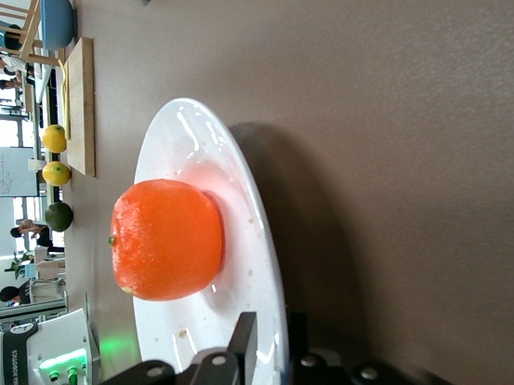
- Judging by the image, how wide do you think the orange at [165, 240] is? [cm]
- Approx. 6.1 centimetres.
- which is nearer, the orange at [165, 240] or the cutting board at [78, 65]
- The orange.
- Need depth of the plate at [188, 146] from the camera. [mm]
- Approx. 214 millimetres.
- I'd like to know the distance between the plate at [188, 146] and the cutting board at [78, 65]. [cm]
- Approx. 60.3 centimetres.
